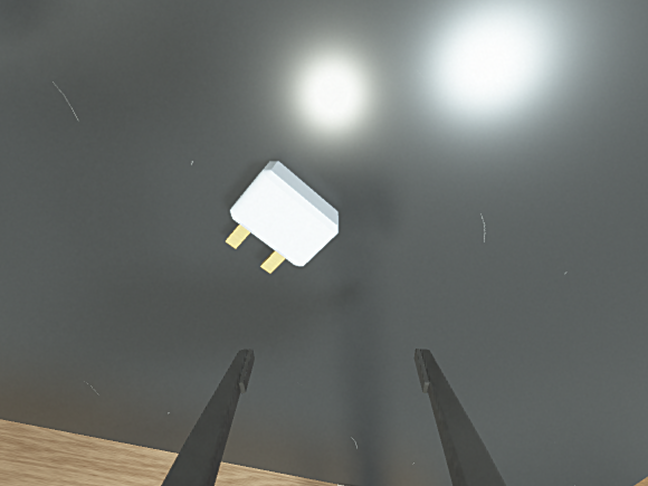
### Depth to the surface at (125,402), please. Answer in a sentence.
The z-distance from the camera to the surface at (125,402) is 25.2 cm.

### For this photo, is the surface at (82,36) or the surface at (54,199) closer to the camera? Answer in a sentence.
Of the surface at (82,36) and the surface at (54,199), the lower depth value goes to the surface at (82,36).

### How far away from the viewer does the charger located at (284,217) sit? Answer in a sentence.
The charger located at (284,217) has a depth from the camera of 14.2 cm.

### How far back from the lens is the surface at (86,74)? Answer in a sentence.
In this image, the depth of the surface at (86,74) is roughly 13.9 cm.

